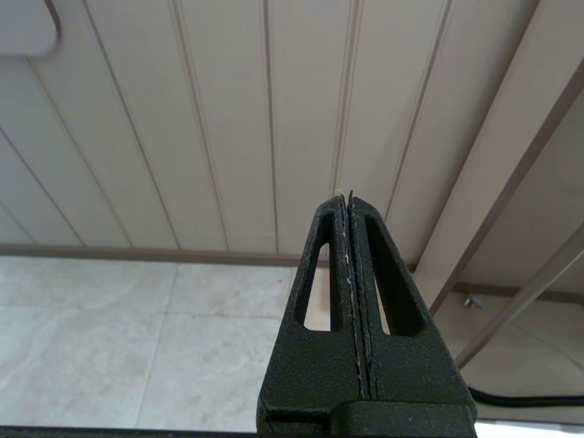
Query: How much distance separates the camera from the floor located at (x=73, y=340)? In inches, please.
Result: It's roughly 35.2 inches from the lens.
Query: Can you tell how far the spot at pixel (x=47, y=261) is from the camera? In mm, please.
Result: Roughly 1015 millimeters from the viewpoint.
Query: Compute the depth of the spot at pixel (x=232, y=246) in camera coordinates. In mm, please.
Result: Roughly 977 millimeters from the viewpoint.
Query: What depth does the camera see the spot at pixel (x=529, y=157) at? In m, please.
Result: 0.491 meters from the camera.
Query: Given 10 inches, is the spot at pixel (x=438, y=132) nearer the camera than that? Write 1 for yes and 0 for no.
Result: 0
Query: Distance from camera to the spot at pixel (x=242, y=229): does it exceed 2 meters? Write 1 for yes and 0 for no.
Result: 0
